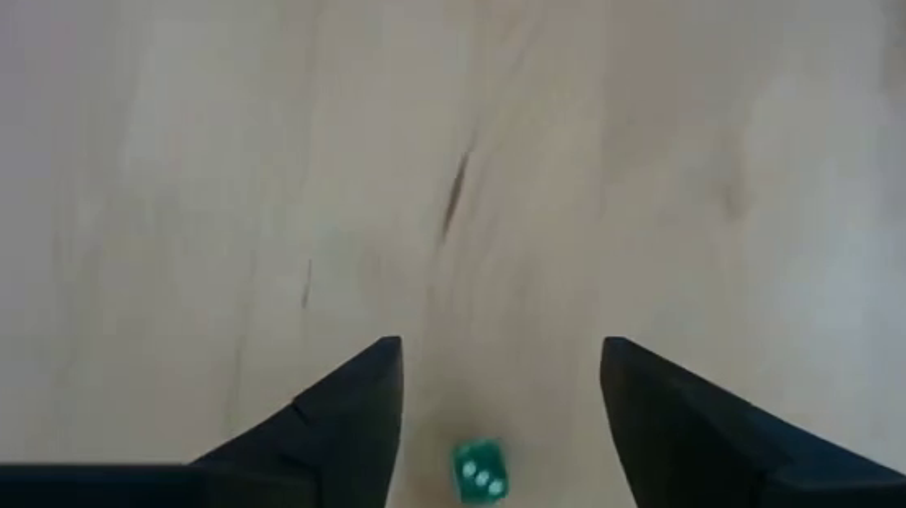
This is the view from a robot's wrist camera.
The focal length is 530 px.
Input: Camera-to-tiny green die near (479,471) range? Answer in a sentence.
Output: It's roughly 15.9 cm from the lens.
Input: How wide does the tiny green die near (479,471) measure? Tell me briefly.
Output: 1.6 cm, roughly.
